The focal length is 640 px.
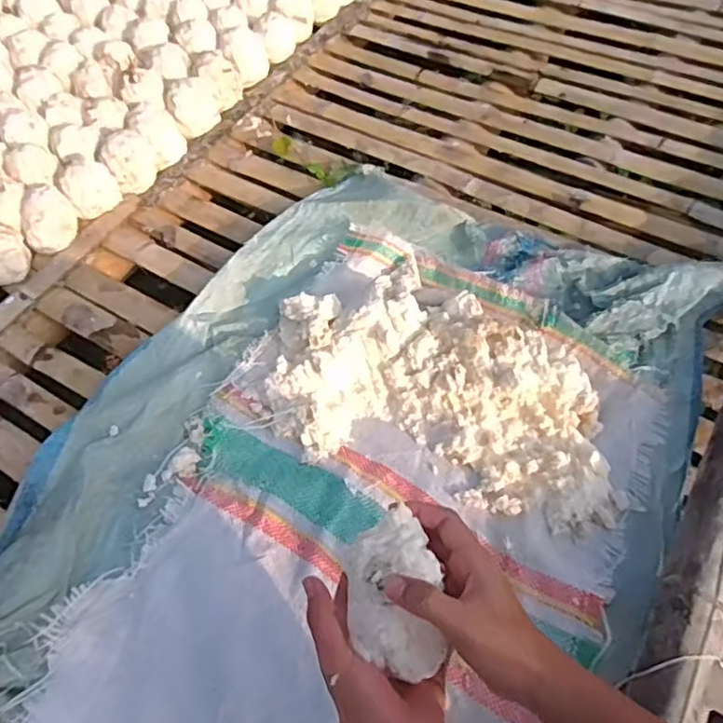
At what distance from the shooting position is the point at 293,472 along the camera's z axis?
75.3cm

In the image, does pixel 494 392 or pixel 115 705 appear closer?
pixel 115 705

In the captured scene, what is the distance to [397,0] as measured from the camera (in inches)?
53.39

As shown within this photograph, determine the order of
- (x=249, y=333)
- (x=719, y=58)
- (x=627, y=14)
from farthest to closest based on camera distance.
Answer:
1. (x=627, y=14)
2. (x=719, y=58)
3. (x=249, y=333)

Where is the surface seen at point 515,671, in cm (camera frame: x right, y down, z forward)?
(10.2, 20.5, 42.3)

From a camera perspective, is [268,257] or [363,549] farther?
[268,257]

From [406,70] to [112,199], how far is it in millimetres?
607

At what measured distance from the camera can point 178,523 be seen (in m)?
0.722

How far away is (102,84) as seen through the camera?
1.100 meters

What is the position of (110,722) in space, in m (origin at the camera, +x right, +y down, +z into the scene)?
(-0.236, 0.340, 0.601)

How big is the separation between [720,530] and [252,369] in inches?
21.65

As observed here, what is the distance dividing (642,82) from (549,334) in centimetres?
62.1

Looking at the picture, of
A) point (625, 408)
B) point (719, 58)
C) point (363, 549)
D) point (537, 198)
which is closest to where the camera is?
point (363, 549)

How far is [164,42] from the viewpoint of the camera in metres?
1.164

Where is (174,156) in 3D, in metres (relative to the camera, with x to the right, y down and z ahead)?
(-0.317, -0.349, 1.084)

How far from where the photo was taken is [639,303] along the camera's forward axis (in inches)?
31.52

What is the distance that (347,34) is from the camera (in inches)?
50.81

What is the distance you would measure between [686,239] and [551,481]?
1.532 feet

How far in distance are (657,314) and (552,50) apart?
0.705 metres

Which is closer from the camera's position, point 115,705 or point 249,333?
point 115,705

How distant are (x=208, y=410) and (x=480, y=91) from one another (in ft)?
2.574

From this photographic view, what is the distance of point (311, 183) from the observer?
1060 mm

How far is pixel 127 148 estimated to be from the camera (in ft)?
3.320
